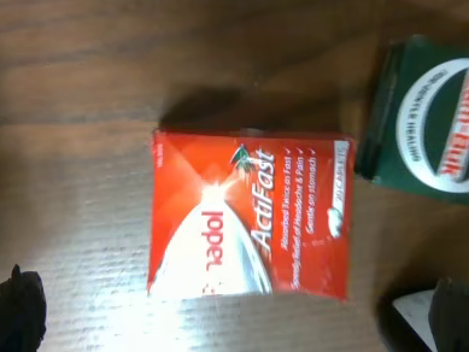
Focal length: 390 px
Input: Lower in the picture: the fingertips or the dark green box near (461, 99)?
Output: The fingertips
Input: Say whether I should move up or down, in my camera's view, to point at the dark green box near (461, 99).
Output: Up
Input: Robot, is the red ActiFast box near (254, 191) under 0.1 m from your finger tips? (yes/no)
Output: Yes
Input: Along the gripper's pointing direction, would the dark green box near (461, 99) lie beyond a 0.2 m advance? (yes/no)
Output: No
